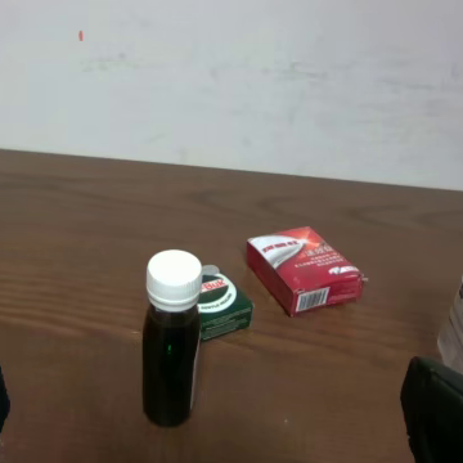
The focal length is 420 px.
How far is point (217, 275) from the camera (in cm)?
34.8
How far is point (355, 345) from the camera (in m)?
0.332
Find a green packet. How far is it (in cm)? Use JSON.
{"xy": [224, 304], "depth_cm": 32.4}
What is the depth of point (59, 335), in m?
0.322
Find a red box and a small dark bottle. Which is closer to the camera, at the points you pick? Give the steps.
Red box: pixel (313, 281), depth ≈ 34.8 cm
Small dark bottle: pixel (172, 272), depth ≈ 21.4 cm
Depths: 21.4 < 34.8
Closer to the camera: small dark bottle
